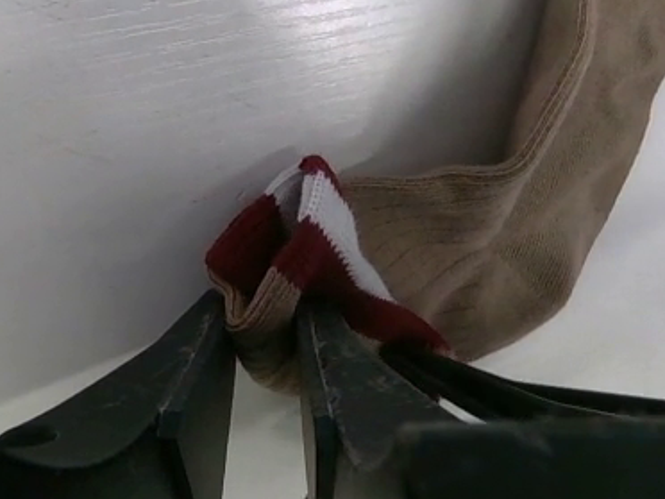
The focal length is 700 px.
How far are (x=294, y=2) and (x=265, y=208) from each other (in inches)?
1.57

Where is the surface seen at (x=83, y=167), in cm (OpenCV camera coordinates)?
(-4.3, -1.4, 11.7)

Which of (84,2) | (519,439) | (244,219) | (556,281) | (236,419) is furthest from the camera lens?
(556,281)

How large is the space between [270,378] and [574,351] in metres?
0.121

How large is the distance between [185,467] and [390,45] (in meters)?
0.090

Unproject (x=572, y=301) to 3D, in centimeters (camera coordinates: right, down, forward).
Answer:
(7.2, 1.5, 21.6)

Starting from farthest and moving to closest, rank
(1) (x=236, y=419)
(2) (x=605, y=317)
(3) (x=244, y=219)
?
(2) (x=605, y=317) → (1) (x=236, y=419) → (3) (x=244, y=219)

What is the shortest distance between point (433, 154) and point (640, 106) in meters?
0.059

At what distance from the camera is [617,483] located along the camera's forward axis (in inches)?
1.33

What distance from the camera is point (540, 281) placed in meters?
0.192

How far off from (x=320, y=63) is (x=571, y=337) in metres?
0.140

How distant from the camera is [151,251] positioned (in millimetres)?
133

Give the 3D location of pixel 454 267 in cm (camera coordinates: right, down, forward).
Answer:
(3.0, 0.4, 17.4)

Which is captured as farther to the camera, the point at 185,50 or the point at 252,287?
the point at 252,287

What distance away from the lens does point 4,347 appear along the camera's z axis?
128mm

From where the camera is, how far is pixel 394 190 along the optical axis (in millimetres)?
153

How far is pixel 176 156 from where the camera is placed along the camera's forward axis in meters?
0.125

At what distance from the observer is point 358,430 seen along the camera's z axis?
7.5 centimetres

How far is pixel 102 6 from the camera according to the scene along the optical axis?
4.13 inches

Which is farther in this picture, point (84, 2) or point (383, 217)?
point (383, 217)

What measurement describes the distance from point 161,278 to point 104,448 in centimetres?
7.2

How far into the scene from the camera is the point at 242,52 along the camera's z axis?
12.1 cm

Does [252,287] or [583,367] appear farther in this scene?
[583,367]
